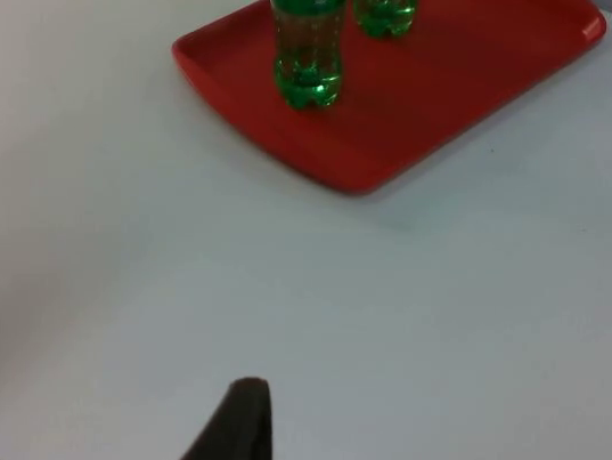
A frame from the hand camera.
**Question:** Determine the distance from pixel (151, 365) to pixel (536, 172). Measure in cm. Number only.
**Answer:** 33.1

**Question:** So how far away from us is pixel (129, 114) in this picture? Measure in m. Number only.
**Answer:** 0.607

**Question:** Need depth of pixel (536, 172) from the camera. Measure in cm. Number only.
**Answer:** 55.6

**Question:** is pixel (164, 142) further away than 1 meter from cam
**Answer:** No.

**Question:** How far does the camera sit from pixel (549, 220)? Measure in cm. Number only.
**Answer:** 52.2

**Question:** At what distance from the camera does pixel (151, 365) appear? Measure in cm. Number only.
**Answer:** 44.1

